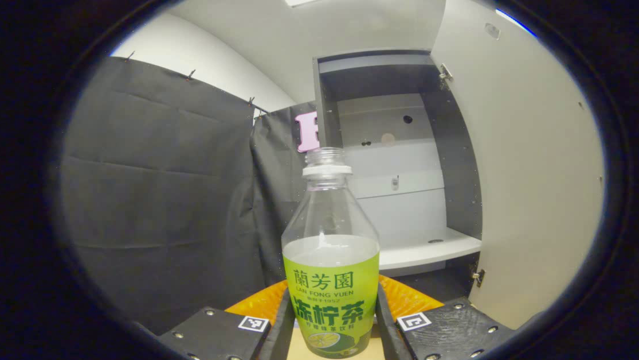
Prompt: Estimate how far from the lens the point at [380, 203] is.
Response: 64 centimetres

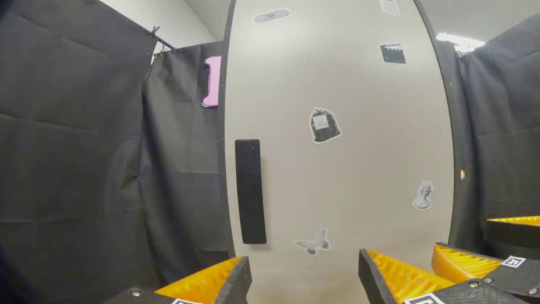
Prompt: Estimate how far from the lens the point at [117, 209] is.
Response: 82 centimetres

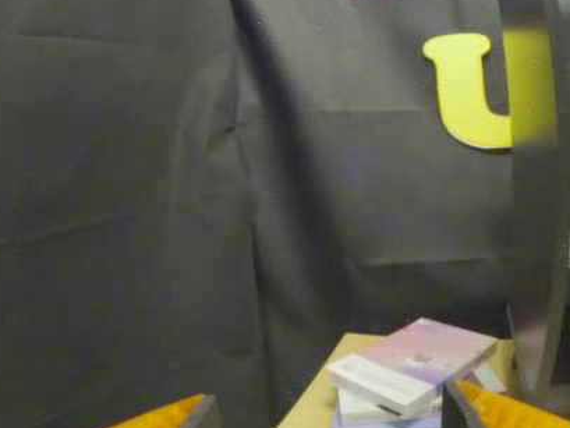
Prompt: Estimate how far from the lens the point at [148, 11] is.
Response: 88 centimetres

